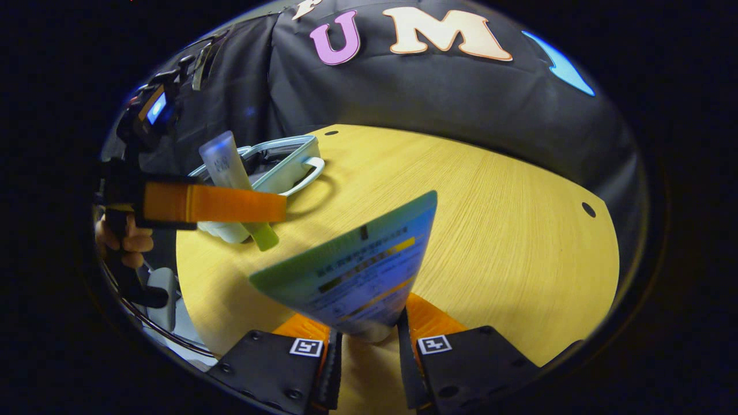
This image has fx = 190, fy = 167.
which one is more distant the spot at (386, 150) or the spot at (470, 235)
the spot at (386, 150)
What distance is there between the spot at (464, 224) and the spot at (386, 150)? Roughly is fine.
31 centimetres
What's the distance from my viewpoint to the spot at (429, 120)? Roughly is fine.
50 centimetres
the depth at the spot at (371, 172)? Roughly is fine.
38 centimetres
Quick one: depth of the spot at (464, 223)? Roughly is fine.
24 centimetres
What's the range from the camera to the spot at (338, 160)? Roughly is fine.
44 centimetres
